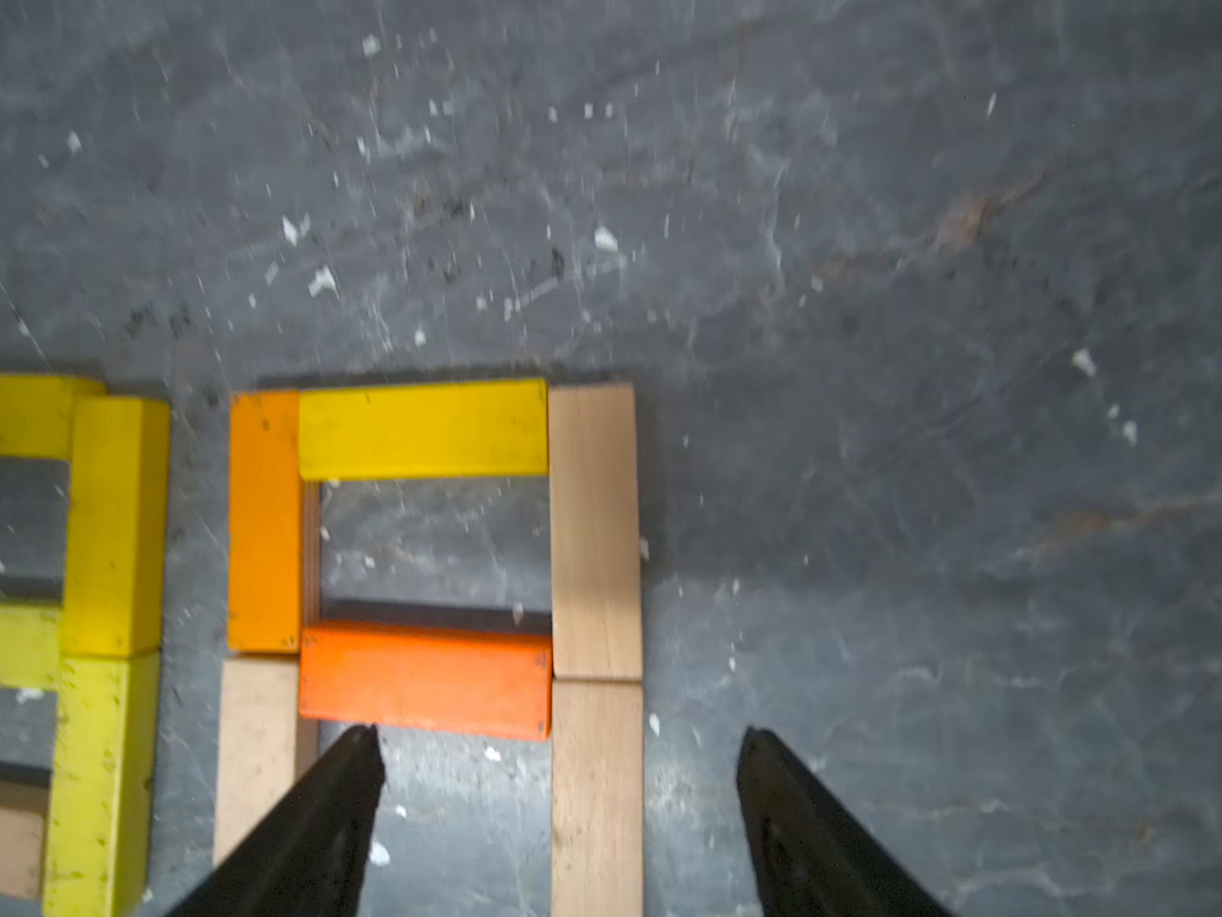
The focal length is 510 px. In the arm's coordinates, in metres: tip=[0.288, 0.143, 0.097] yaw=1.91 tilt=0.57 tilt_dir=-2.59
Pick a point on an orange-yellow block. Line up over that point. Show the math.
Orange-yellow block: pixel (443, 679)
Where the gripper would land: (600, 646)
Error right in the picture ≈ -0.053 m
Error up in the picture ≈ -0.012 m
Picture right, in the arm's axes = (cos(yaw), sin(yaw)) = (cos(1.91), sin(1.91)) = (-0.333, 0.943)
Picture up, in the arm's axes = (-sin(yaw), cos(yaw)) = (-0.943, -0.333)
Move = error right × picture right + error up × picture up = -0.053 × (-0.333, 0.943) + (-0.012) × (-0.943, -0.333) = (0.029, -0.046) m
Goal = tip + move = (0.288, 0.143) + (0.029, -0.046) = (0.317, 0.097) m
Distance to move = √(0.029² + (-0.046)²) = 0.054 m
Lined up before the move (within 0.02 m)? 0.054 ≥ 0.02, so no
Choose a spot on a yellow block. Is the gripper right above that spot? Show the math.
Yellow block: pixel (122, 428)
Where the gripper would land: (600, 646)
Error right in the picture ≈ -0.180 m
Error up in the picture ≈ 0.069 m
Picture right, in the arm's axes = (cos(yaw), sin(yaw)) = (cos(1.91), sin(1.91)) = (-0.333, 0.943)
Picture up, in the arm's axes = (-sin(yaw), cos(yaw)) = (-0.943, -0.333)
Move = error right × picture right + error up × picture up = -0.180 × (-0.333, 0.943) + 0.069 × (-0.943, -0.333) = (-0.005, -0.193) m
Goal = tip + move = (0.288, 0.143) + (-0.005, -0.193) = (0.283, -0.050) m
Distance to move = √((-0.005)² + (-0.193)²) = 0.193 m
Lined up (within 0.02 m)? 0.193 ≥ 0.02, so no
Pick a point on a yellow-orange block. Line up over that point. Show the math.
Yellow-orange block: pixel (458, 428)
Where the gripper would land: (600, 646)
Error right in the picture ≈ -0.049 m
Error up in the picture ≈ 0.067 m
Picture right, in the arm's axes = (cos(yaw), sin(yaw)) = (cos(1.91), sin(1.91)) = (-0.333, 0.943)
Picture up, in the arm's axes = (-sin(yaw), cos(yaw)) = (-0.943, -0.333)
Move = error right × picture right + error up × picture up = -0.049 × (-0.333, 0.943) + 0.067 × (-0.943, -0.333) = (-0.047, -0.069) m
Goal = tip + move = (0.288, 0.143) + (-0.047, -0.069) = (0.241, 0.074) m
Distance to move = √((-0.047)² + (-0.069)²) = 0.083 m
Lined up before the move (within 0.02 m)? 0.083 ≥ 0.02, so no
